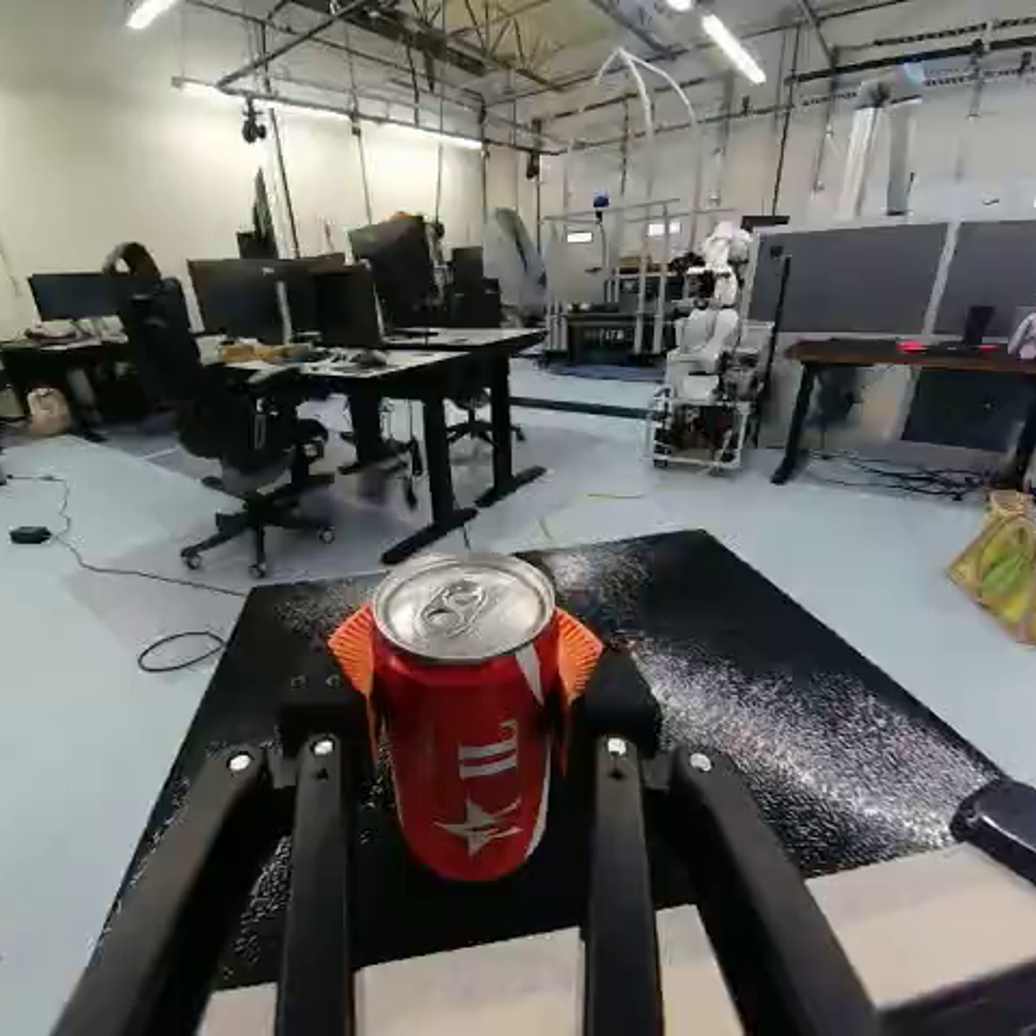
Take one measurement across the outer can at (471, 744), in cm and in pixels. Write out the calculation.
Physical size ≈ 11.3 cm
Endpoints: (462, 558), (478, 879)
Size in the image = √((478 − 462)² + (879 − 558)²) = 321 px
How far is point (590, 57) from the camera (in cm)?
615.0
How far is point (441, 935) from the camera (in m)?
0.24
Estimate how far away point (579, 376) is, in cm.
526.9
